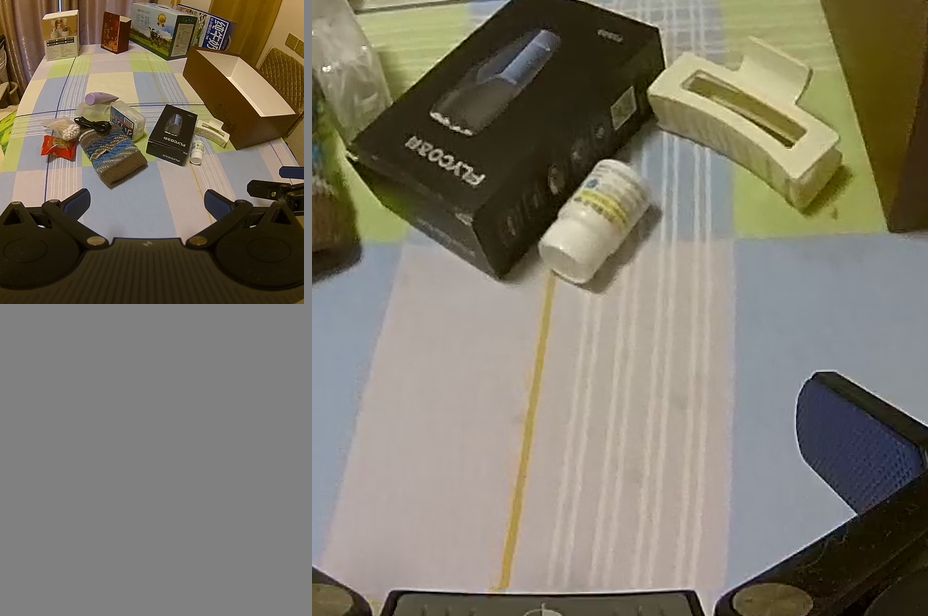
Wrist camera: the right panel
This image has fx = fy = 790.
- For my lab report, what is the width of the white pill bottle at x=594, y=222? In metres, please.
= 0.028
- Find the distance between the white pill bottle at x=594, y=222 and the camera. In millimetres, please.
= 304
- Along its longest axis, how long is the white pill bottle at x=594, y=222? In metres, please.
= 0.051
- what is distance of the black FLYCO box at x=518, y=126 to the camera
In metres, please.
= 0.316
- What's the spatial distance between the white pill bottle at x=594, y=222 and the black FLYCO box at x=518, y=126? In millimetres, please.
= 50
